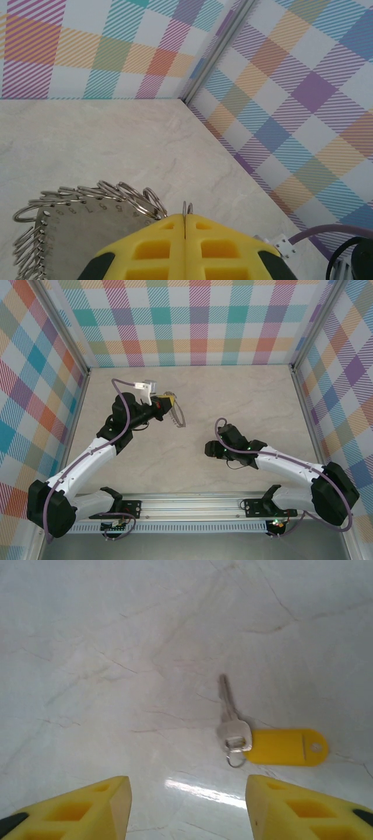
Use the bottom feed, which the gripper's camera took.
(1) distance left right from fingers to the yellow tag located at [285, 746]?
Solution: Right by 6.0 centimetres
